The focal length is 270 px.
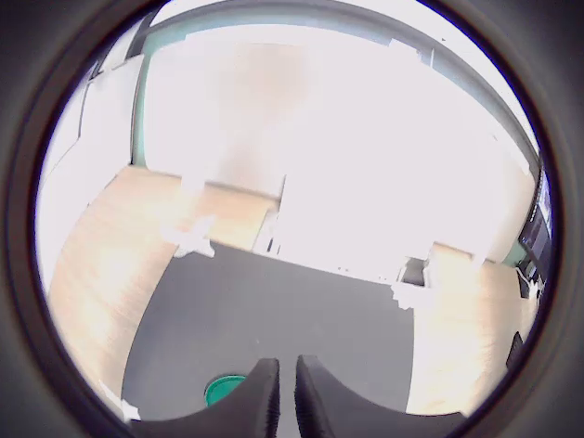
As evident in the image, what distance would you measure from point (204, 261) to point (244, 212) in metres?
0.132

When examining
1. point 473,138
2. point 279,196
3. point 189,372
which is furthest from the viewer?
point 279,196

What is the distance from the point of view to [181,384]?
0.701 ft

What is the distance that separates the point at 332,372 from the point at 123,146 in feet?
2.149

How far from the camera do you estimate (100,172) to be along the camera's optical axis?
42.2 centimetres

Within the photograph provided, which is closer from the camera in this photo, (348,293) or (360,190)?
(348,293)

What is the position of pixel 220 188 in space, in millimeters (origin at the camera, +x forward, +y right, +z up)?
(514, -144, 61)

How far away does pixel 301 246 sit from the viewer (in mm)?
525

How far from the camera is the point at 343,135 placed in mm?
390

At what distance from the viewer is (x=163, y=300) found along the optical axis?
305 mm

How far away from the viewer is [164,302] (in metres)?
0.302

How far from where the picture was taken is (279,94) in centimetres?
36.5

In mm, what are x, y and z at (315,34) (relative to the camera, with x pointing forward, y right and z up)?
(280, 33, 281)

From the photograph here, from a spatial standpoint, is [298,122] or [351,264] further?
[351,264]

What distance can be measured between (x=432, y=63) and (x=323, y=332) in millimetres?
475

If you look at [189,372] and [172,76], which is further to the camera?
[172,76]

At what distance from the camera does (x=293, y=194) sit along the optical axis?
1.519ft

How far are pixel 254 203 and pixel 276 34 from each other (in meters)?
0.336

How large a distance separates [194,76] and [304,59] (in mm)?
197

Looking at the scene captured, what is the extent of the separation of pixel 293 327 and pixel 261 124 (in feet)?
1.026

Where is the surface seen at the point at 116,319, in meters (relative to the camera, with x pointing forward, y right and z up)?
(0.249, -0.258, -0.143)

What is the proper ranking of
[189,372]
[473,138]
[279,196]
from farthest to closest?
[279,196] > [473,138] > [189,372]

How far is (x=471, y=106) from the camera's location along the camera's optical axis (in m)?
0.275
